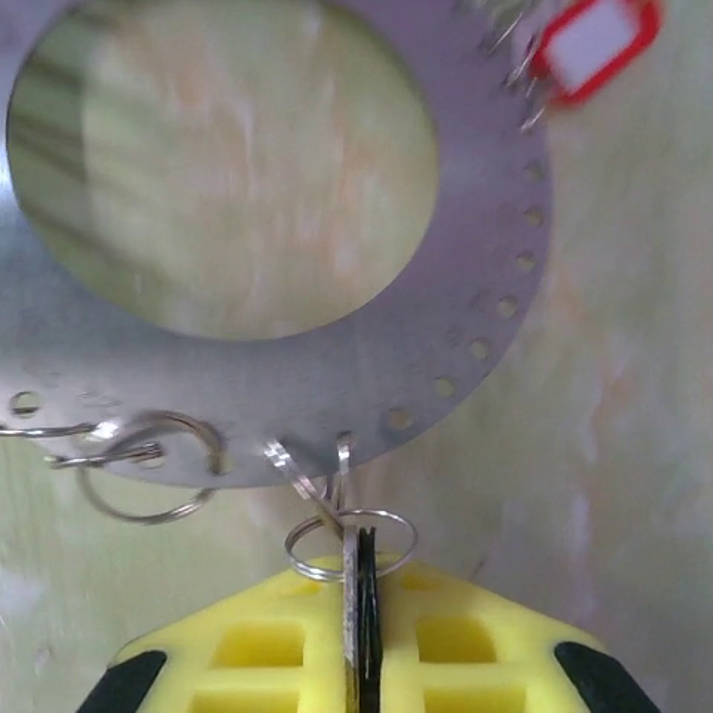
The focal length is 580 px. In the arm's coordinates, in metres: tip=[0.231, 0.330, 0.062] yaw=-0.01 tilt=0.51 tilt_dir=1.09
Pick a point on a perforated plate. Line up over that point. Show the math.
Perforated plate: at (379, 375)
Spot straight below the gripper: (309, 513)
Offset right in the image ≈ 0.018 m
Offset up in the image ≈ 0.033 m
Image right, in the arm's axes = (cos(yaw), sin(yaw)) = (cos(-0.01), sin(-0.01)) = (1.000, -0.010)
Image up, in the arm's axes = (-sin(yaw), cos(yaw)) = (0.010, 1.000)
Move = offset right × image right + offset up × image up = 0.018 × (1.000, -0.010) + 0.033 × (0.010, 1.000) = (0.018, 0.033) m
Goal = tip + move = (0.231, 0.330) + (0.018, 0.033) = (0.249, 0.363) m
Length of the move = √(0.018² + 0.033²) = 0.038 m
Lined up before the move (within 0.02 m)? 0.038 ≥ 0.02, so no
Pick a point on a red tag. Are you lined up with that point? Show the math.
Red tag: at (593, 40)
Spot straight below the gripper: (309, 513)
Offset right in the image ≈ 0.079 m
Offset up in the image ≈ 0.121 m
Image right, in the arm's axes = (cos(yaw), sin(yaw)) = (cos(-0.01), sin(-0.01)) = (1.000, -0.010)
Image up, in the arm's axes = (-sin(yaw), cos(yaw)) = (0.010, 1.000)
Move = offset right × image right + offset up × image up = 0.079 × (1.000, -0.010) + 0.121 × (0.010, 1.000) = (0.080, 0.120) m
Goal = tip + move = (0.231, 0.330) + (0.080, 0.120) = (0.311, 0.450) m
Length of the move = √(0.080² + 0.120²) = 0.144 m
Lined up (within 0.02 m)? 0.144 ≥ 0.02, so no
